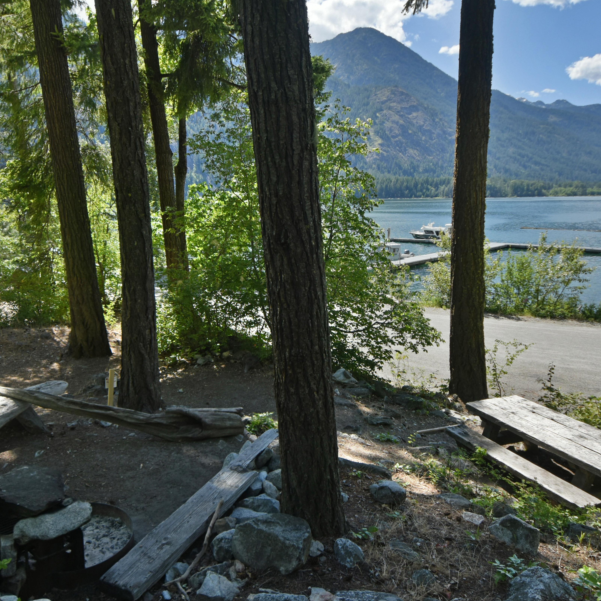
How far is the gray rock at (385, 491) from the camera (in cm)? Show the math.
Edge pixels: (369, 488), (406, 496)
Actual size ≈ 29.6 cm
Apparent size = √((406 - 369)² + (496 - 488)²) = 38 px
Focal length ≈ 530 px
Depth = focal length × actual size / apparent size = 530 × 29.6 / 38 = 412.8 cm
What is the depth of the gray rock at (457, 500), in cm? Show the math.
Edge pixels: (439, 494), (470, 507)
Actual size ≈ 27.6 cm
Apparent size = √((470 - 439)² + (507 - 494)²) = 34 px
Depth = focal length × actual size / apparent size = 530 × 27.6 / 34 = 430.2 cm
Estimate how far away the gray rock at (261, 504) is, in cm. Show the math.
Edge pixels: (239, 503), (279, 509)
Actual size ≈ 30.7 cm
Apparent size = √((279 - 239)² + (509 - 503)²) = 40 px
Depth = focal length × actual size / apparent size = 530 × 30.7 / 40 = 406.8 cm
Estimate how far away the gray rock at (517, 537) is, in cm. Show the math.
Edge pixels: (489, 525), (537, 551)
Actual size ≈ 36.4 cm
Apparent size = √((537 - 489)² + (551 - 525)²) = 55 px
Depth = focal length × actual size / apparent size = 530 × 36.4 / 55 = 350.8 cm
